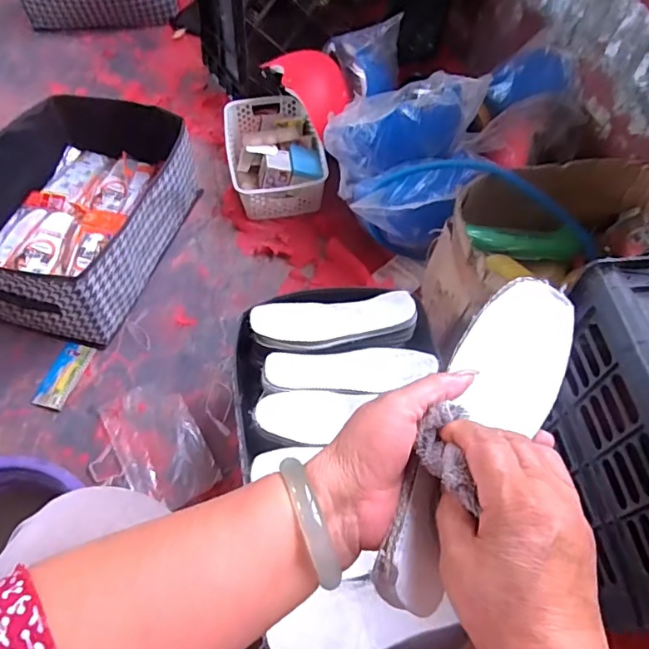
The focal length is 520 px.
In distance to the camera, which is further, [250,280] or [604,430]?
[250,280]

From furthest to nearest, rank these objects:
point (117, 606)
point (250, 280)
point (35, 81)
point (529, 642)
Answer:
point (35, 81), point (250, 280), point (117, 606), point (529, 642)

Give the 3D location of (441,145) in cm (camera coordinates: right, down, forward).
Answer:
(20.0, -30.7, 90.2)

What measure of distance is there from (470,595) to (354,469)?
8.4 cm

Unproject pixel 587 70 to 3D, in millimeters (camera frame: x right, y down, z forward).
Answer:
(507, -491, 1022)

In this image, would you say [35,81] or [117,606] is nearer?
[117,606]

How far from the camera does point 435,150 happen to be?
35.70 inches

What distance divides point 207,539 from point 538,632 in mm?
158

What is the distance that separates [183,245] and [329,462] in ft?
2.728

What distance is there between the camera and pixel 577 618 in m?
0.228

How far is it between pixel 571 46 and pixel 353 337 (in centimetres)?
77.7

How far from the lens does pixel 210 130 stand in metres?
1.271

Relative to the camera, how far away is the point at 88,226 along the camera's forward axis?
960mm

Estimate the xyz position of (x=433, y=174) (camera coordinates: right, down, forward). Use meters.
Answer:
(0.188, -0.261, 0.913)

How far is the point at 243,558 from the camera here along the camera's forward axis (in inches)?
10.36

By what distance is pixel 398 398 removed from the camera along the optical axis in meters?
0.304

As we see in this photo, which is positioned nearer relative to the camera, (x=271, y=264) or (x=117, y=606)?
(x=117, y=606)

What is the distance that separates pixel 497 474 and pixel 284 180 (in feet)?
3.008

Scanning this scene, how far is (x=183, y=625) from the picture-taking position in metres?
0.251

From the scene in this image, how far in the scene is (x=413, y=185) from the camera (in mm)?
907

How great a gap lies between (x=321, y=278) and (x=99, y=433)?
18.92 inches

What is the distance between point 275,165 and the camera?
1.066 m

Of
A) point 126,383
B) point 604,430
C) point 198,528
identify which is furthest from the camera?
point 126,383
